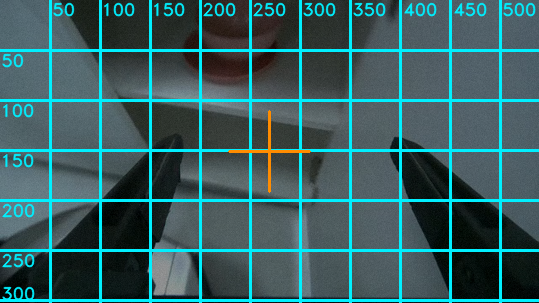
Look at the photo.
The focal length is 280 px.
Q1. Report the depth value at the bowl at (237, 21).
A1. 50.2 centimetres from the camera.

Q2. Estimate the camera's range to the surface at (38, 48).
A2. I'd say 34.4 centimetres.

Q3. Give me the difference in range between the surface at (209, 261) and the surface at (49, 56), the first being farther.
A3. Around 34.7 centimetres deeper.

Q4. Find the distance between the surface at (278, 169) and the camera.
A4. 70.2 centimetres, roughly.

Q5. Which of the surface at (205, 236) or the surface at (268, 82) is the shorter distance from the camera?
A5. The surface at (268, 82) is nearer the lens.

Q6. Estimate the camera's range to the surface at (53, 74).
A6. The surface at (53, 74) sits about 38.2 centimetres away.

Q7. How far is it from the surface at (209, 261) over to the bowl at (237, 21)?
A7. About 56.8 centimetres apart.

